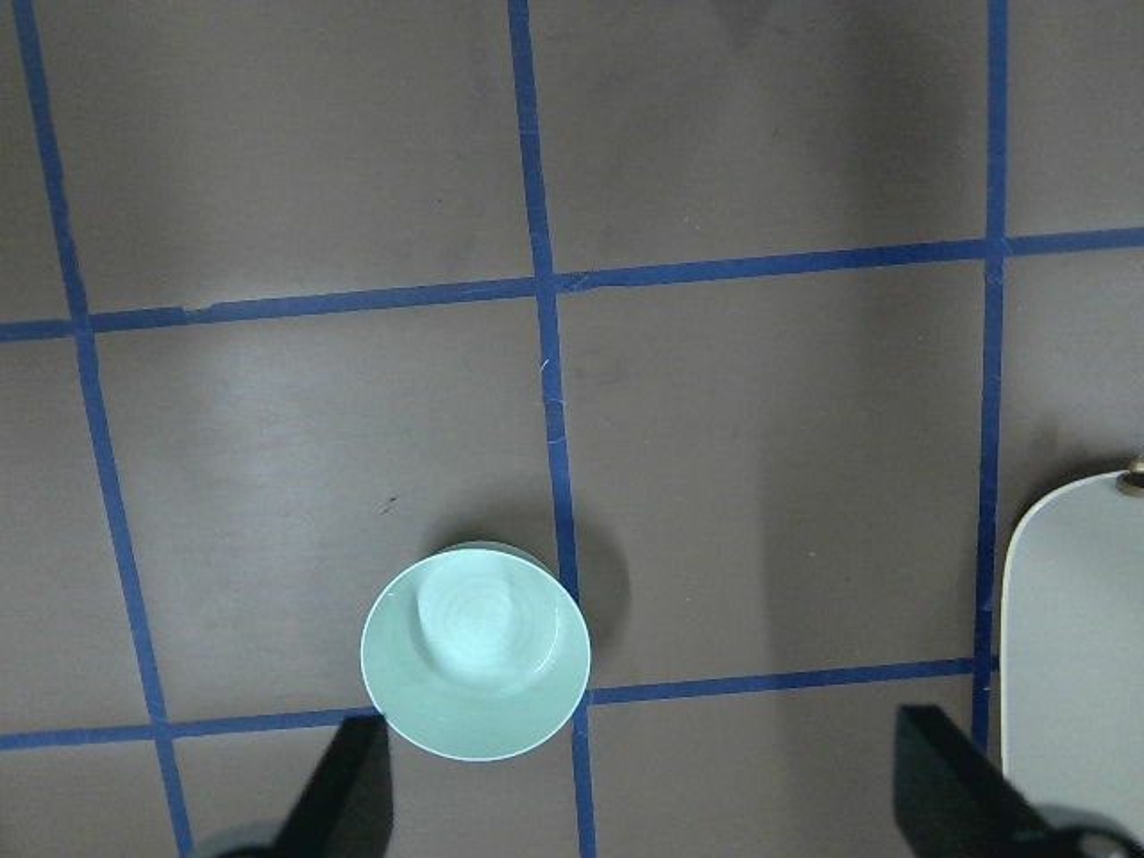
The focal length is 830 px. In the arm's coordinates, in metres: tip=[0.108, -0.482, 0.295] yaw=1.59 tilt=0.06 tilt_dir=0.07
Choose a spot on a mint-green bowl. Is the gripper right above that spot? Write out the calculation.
Mint-green bowl: pixel (474, 639)
Going straight down, the gripper lands at: (597, 455)
Error right in the image ≈ -0.073 m
Error up in the image ≈ -0.106 m
Image right, in the arm's axes = (cos(yaw), sin(yaw)) = (cos(1.59), sin(1.59)) = (-0.019, 1.000)
Image up, in the arm's axes = (-sin(yaw), cos(yaw)) = (-1.000, -0.019)
Move = error right × image right + error up × image up = -0.073 × (-0.019, 1.000) + (-0.106) × (-1.000, -0.019) = (0.107, -0.071) m
Goal = tip + move = (0.108, -0.482) + (0.107, -0.071) = (0.215, -0.553) m
Distance to move = √(0.107² + (-0.071)²) = 0.128 m
Lined up (within 0.02 m)? 0.128 ≥ 0.02, so no
